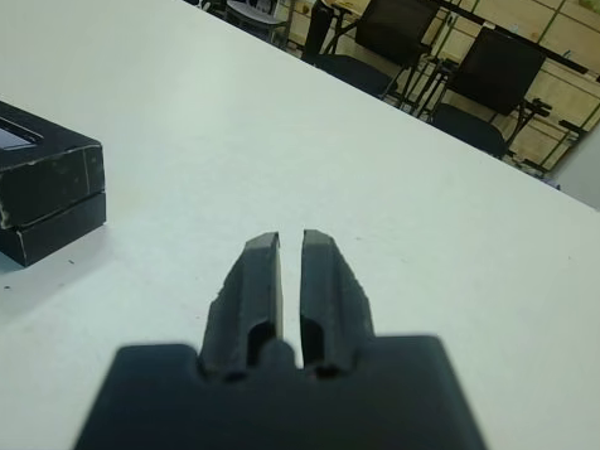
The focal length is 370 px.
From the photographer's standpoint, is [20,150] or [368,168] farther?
[368,168]

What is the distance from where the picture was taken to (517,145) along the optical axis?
344.7 cm

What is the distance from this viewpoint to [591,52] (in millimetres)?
3222

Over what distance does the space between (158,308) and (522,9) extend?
4.139 meters

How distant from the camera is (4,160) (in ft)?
0.494

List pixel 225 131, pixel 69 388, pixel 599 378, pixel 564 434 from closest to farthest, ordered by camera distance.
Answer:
pixel 69 388, pixel 564 434, pixel 599 378, pixel 225 131

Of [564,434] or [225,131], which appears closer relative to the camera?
[564,434]

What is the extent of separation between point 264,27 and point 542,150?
2603mm

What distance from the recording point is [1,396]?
124 mm

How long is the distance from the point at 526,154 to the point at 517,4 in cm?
125.1

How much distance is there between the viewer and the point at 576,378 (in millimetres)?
255

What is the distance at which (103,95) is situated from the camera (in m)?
0.327

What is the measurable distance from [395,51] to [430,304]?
338.3 cm

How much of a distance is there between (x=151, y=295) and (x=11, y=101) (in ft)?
0.672

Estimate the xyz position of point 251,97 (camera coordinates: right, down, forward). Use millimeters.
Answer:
(-57, -148, 450)

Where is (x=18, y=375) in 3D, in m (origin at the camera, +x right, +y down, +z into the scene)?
(-0.105, 0.056, 0.132)

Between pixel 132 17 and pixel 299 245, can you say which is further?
pixel 132 17

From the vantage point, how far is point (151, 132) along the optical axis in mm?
306

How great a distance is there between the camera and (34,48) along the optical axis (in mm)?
352

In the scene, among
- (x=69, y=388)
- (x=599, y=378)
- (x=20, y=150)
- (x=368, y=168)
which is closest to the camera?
(x=69, y=388)

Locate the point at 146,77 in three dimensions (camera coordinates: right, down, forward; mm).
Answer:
(-156, -150, 389)

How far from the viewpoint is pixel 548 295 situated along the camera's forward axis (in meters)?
0.332

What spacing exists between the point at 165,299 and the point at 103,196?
0.065m
